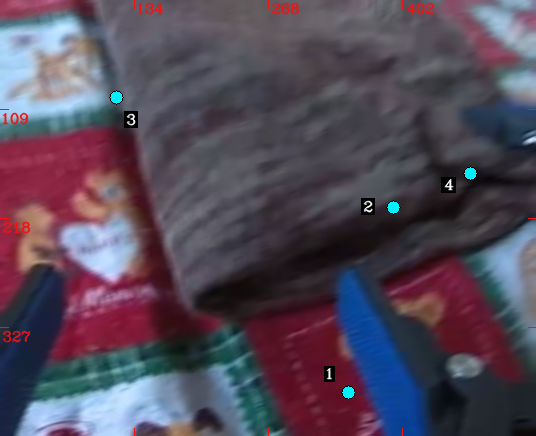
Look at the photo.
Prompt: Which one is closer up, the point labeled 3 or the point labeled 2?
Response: The point labeled 2, I think.

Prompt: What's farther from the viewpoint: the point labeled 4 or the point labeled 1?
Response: The point labeled 4 is the more distant one.

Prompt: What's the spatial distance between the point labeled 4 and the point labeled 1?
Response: It comes to 96 millimeters.

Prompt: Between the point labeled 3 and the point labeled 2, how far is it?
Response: I get 124 millimeters.

